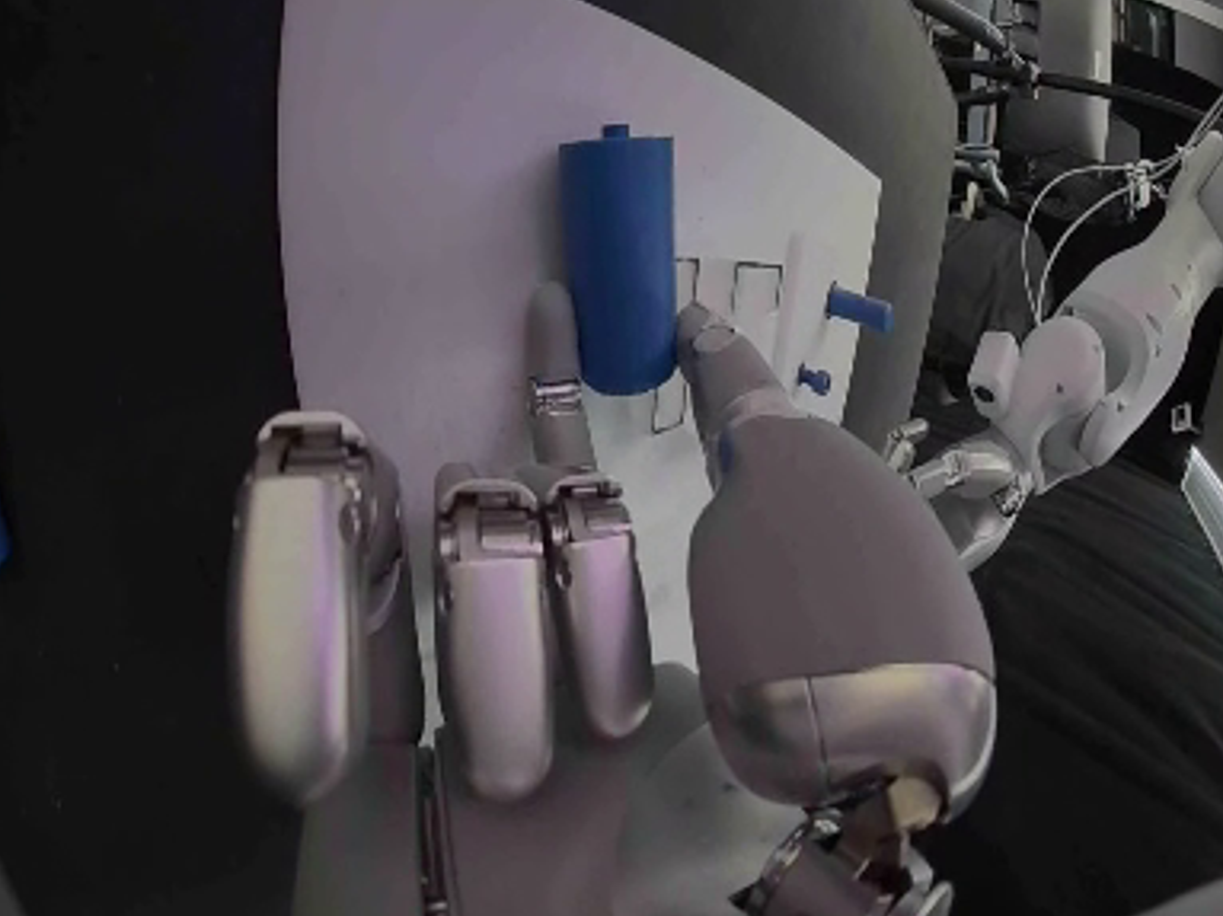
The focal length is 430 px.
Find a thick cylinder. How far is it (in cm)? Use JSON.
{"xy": [617, 189], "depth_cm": 10.8}
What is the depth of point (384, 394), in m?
0.100
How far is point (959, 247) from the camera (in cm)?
105.2
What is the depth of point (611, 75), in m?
0.121
